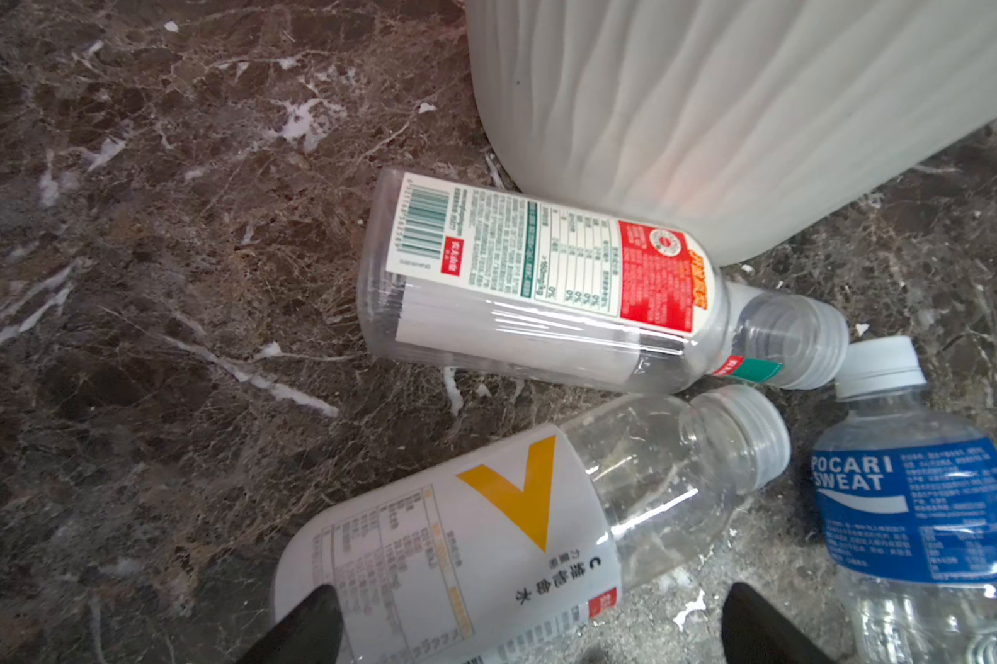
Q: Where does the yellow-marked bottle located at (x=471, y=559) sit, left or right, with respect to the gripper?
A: left
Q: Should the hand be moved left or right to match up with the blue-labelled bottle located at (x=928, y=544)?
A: right
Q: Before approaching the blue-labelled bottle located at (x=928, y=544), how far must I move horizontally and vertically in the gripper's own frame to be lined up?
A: right: 14.7cm, down: 3.6cm
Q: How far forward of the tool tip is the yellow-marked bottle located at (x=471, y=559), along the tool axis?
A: 2.8cm
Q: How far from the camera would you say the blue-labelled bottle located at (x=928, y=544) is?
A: 15.4cm
